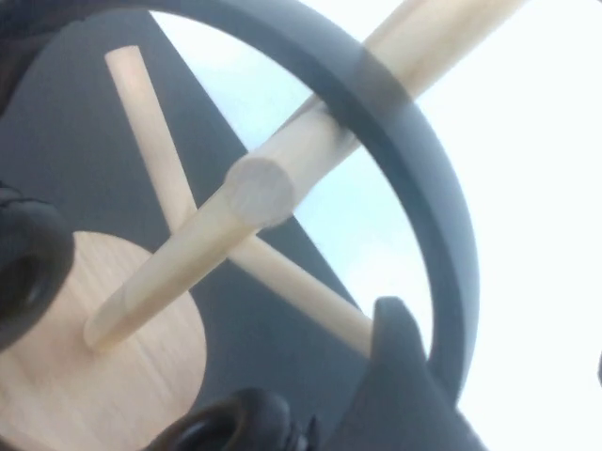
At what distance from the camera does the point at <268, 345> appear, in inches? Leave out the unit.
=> 15.8
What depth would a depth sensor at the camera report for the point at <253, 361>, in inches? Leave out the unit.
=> 15.1
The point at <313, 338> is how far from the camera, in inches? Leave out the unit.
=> 17.1
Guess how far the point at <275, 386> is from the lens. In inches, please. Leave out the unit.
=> 15.1
